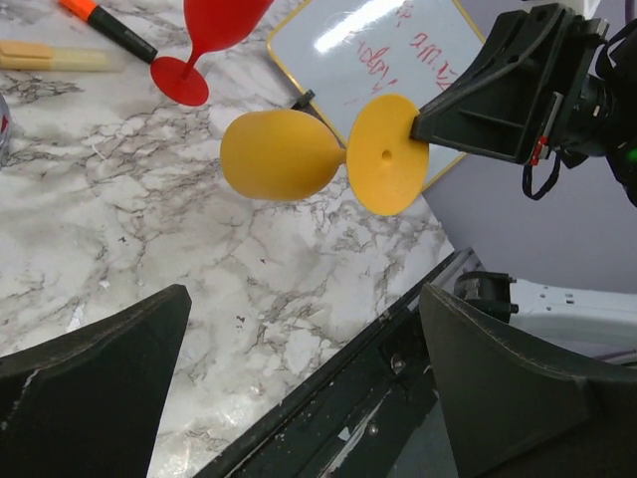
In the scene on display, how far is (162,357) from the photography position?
0.406 ft

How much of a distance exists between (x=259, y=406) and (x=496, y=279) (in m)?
0.33

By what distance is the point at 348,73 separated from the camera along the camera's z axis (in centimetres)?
62.1

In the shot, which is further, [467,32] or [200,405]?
[467,32]

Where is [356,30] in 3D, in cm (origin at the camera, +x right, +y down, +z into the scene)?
(5.5, -33.6, 61.0)

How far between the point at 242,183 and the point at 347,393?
278 millimetres

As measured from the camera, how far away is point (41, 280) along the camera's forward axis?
0.30 metres

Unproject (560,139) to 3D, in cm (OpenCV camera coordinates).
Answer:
(16.5, -7.2, 26.7)

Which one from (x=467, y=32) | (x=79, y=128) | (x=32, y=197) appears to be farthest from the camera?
(x=467, y=32)

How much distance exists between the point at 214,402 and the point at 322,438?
0.13 metres

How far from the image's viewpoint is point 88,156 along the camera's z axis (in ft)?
1.22

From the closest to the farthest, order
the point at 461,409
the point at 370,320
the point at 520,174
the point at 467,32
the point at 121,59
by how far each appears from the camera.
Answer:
the point at 461,409
the point at 121,59
the point at 370,320
the point at 467,32
the point at 520,174

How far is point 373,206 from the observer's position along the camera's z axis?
0.24 metres

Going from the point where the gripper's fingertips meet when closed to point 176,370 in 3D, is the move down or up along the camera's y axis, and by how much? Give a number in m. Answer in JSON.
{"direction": "down", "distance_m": 0.093}

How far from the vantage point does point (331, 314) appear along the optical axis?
493 mm

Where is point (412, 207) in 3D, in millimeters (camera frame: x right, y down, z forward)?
(175, -70, 751)

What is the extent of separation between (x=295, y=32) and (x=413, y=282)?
0.44m

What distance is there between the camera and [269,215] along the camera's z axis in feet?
1.62

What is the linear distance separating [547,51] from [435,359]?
233 mm

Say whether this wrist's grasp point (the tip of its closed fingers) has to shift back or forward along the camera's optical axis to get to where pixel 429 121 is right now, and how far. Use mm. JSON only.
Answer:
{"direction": "forward", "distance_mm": 102}

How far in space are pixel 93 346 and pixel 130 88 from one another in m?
0.43

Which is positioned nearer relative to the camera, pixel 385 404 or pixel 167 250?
pixel 167 250

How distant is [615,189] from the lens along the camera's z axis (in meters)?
0.65

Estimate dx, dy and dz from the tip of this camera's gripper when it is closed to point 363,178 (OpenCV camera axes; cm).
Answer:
(3.2, -5.8, 8.8)

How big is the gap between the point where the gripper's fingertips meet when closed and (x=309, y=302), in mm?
333

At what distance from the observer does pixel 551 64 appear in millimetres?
254

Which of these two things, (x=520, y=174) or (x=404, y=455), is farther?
(x=520, y=174)
